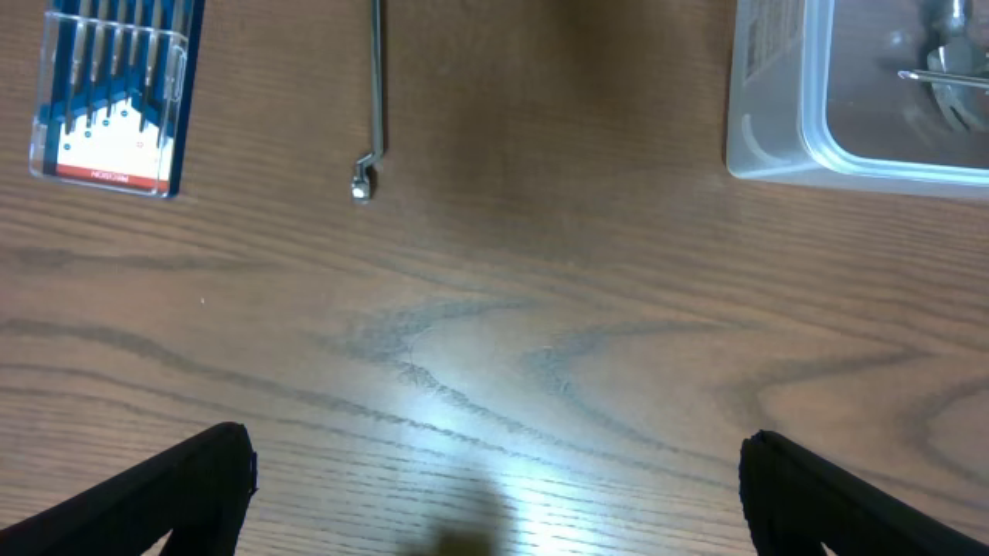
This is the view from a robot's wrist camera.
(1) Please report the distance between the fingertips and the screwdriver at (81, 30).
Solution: 326 mm.
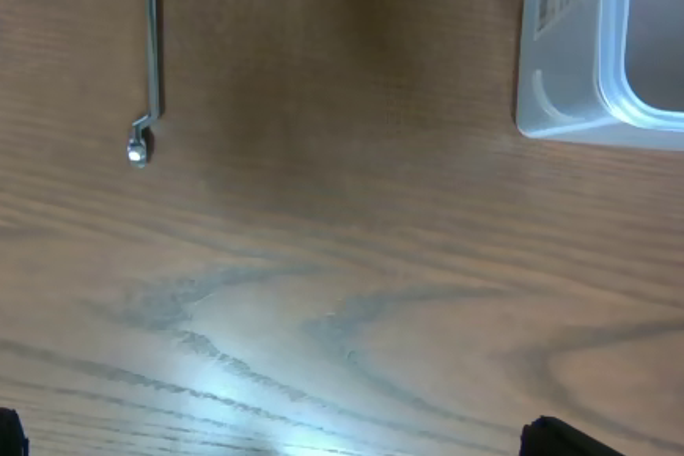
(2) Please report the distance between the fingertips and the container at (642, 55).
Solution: 288 mm.
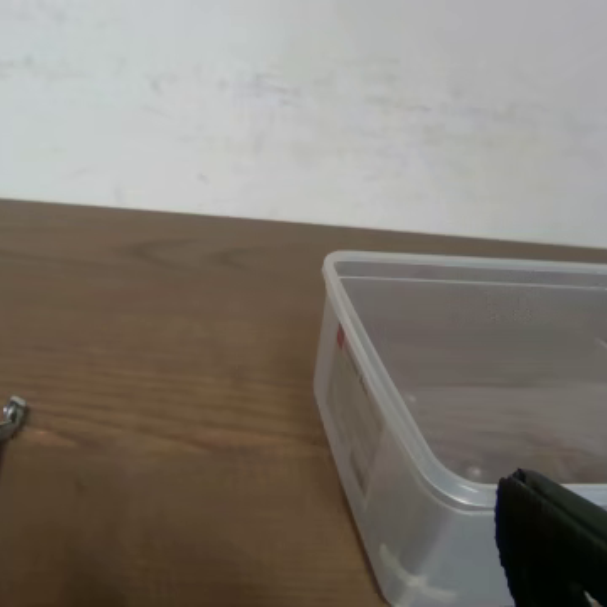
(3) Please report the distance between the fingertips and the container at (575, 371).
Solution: 420 mm.
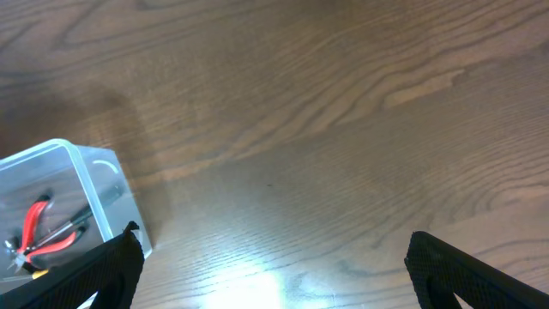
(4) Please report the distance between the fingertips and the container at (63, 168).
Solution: 431 mm.
